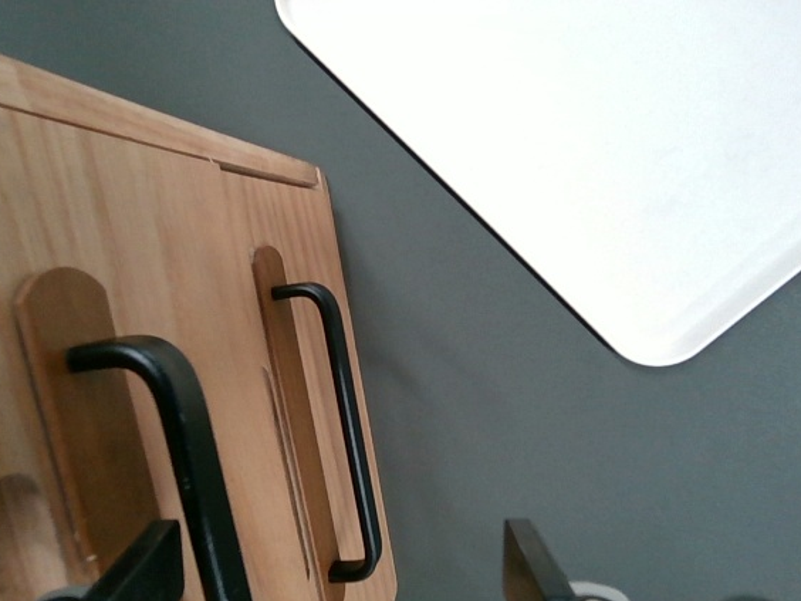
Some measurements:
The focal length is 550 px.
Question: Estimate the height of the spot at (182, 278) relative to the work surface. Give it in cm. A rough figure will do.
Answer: Approx. 21 cm

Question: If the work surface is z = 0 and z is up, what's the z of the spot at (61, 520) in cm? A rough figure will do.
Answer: Approx. 29 cm

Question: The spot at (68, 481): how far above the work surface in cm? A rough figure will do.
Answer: Approx. 29 cm

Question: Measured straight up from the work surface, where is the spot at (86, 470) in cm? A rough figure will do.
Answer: Approx. 28 cm

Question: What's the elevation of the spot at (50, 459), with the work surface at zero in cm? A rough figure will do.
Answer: Approx. 29 cm

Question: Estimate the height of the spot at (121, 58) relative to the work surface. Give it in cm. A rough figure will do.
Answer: Approx. 0 cm

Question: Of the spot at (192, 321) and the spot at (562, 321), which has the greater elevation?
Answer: The spot at (192, 321)

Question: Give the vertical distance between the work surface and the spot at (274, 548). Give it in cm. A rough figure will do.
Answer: Approx. 19 cm

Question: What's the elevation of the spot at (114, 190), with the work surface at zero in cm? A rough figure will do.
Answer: Approx. 24 cm

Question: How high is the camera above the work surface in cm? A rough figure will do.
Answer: Approx. 39 cm

